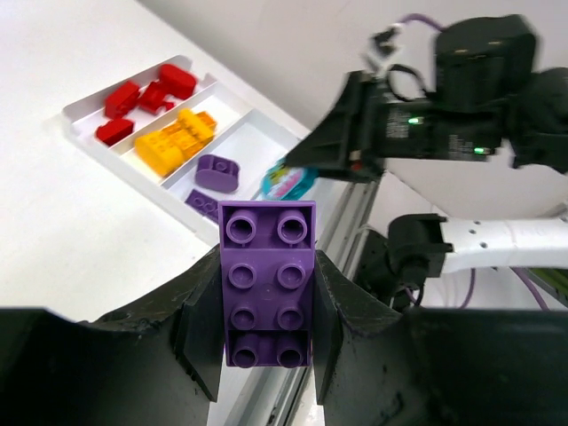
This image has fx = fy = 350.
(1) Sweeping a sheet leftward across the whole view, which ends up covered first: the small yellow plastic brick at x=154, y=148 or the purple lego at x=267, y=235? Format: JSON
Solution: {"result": "the purple lego"}
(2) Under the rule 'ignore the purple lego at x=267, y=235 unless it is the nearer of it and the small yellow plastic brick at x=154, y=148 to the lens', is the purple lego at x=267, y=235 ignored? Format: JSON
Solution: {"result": "no"}
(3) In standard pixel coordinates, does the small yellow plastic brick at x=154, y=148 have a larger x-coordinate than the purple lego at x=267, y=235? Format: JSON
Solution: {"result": "no"}
